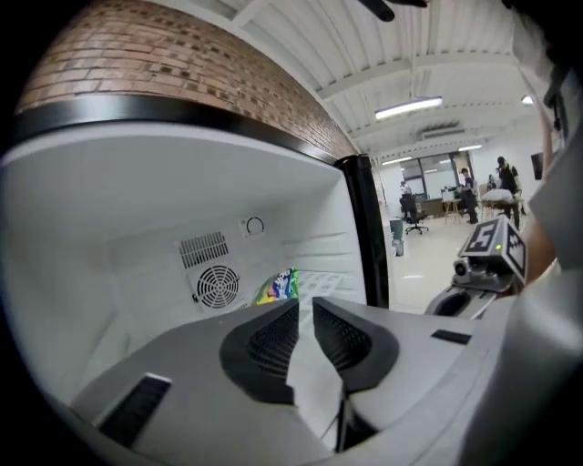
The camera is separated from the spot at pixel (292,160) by twelve centimetres.
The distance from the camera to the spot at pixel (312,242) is twenty-nine centimetres.
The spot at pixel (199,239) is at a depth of twenty-one centimetres.
